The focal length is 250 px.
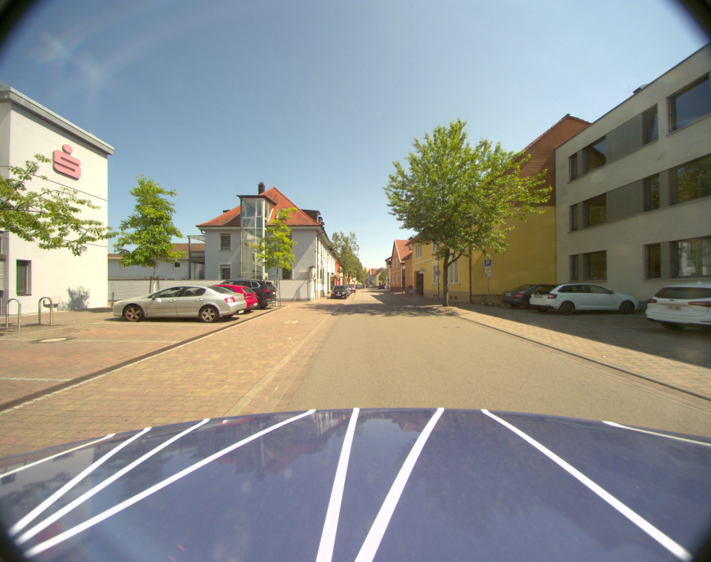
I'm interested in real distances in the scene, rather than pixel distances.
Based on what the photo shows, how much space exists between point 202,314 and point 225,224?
59.0 feet

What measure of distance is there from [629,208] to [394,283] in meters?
38.4

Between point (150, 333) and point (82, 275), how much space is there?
9.67 metres

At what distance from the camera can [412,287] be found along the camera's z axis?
114ft

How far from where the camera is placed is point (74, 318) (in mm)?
10566

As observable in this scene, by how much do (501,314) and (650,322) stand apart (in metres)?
5.45

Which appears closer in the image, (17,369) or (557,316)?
(17,369)

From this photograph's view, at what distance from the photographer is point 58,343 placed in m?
6.65

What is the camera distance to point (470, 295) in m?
17.9

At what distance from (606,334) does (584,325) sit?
1.71 m

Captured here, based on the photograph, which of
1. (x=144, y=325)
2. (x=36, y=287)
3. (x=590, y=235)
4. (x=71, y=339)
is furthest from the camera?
(x=590, y=235)

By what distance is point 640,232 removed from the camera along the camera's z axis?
12365mm

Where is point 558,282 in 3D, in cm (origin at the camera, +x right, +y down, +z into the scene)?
(1412, -10, 1753)

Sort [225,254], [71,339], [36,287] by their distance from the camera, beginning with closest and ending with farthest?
[71,339] → [36,287] → [225,254]

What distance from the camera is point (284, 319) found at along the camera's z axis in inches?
461

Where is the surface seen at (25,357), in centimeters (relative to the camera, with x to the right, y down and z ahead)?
(-717, 160, 541)

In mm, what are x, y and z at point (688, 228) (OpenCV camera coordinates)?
(14050, -2343, 10575)

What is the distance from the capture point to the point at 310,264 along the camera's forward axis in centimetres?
2485

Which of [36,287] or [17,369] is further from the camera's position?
[36,287]

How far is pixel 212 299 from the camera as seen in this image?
956cm

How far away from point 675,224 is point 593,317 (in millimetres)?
5437

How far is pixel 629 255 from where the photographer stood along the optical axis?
12.9 meters

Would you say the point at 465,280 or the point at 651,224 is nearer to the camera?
the point at 651,224
